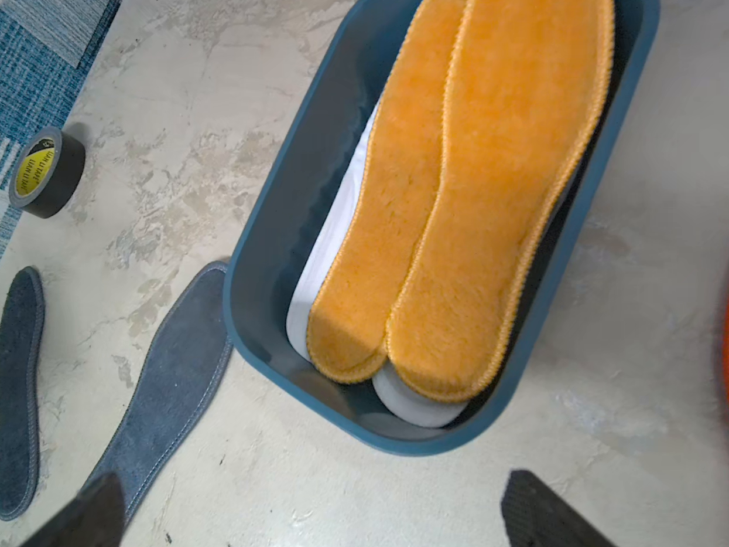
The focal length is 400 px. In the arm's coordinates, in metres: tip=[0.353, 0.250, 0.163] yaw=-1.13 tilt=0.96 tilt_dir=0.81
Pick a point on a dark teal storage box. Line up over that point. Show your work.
Dark teal storage box: pixel (291, 209)
Going straight down, the gripper lands at: (439, 477)
Offset right in the image ≈ -0.069 m
Offset up in the image ≈ 0.150 m
Image right, in the arm's axes = (cos(yaw), sin(yaw)) = (cos(-1.13), sin(-1.13)) = (0.427, -0.904)
Image up, in the arm's axes = (-sin(yaw), cos(yaw)) = (0.904, 0.427)
Move = offset right * image right + offset up * image up = -0.069 * (0.427, -0.904) + 0.150 * (0.904, 0.427) = (0.106, 0.126) m
Target = tip + move = (0.353, 0.250) + (0.106, 0.126) = (0.459, 0.376) m
Distance to move = sqrt(0.106^2 + 0.126^2) = 0.165 m
Lined up before moving (within 0.02 m)? 0.165 >= 0.02, so no
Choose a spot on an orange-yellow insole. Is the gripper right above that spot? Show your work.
Orange-yellow insole: pixel (533, 54)
Going straight down, the gripper lands at: (439, 477)
Offset right in the image ≈ 0.081 m
Offset up in the image ≈ 0.187 m
Image right, in the arm's axes = (cos(yaw), sin(yaw)) = (cos(-1.13), sin(-1.13)) = (0.427, -0.904)
Image up, in the arm's axes = (-sin(yaw), cos(yaw)) = (0.904, 0.427)
Move = offset right * image right + offset up * image up = 0.081 * (0.427, -0.904) + 0.187 * (0.904, 0.427) = (0.204, 0.007) m
Target = tip + move = (0.353, 0.250) + (0.204, 0.007) = (0.557, 0.257) m
Distance to move = sqrt(0.204^2 + 0.007^2) = 0.204 m
Lined up (within 0.02 m)? 0.204 >= 0.02, so no
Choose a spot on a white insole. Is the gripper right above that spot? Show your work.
White insole: pixel (428, 414)
Going straight down, the gripper lands at: (439, 477)
Offset right in the image ≈ 0.002 m
Offset up in the image ≈ 0.029 m
Image right, in the arm's axes = (cos(yaw), sin(yaw)) = (cos(-1.13), sin(-1.13)) = (0.427, -0.904)
Image up, in the arm's axes = (-sin(yaw), cos(yaw)) = (0.904, 0.427)
Move = offset right * image right + offset up * image up = 0.002 * (0.427, -0.904) + 0.029 * (0.904, 0.427) = (0.027, 0.011) m
Target = tip + move = (0.353, 0.250) + (0.027, 0.011) = (0.380, 0.261) m
Distance to move = sqrt(0.027^2 + 0.011^2) = 0.029 m
Lined up (within 0.02 m)? 0.029 >= 0.02, so no
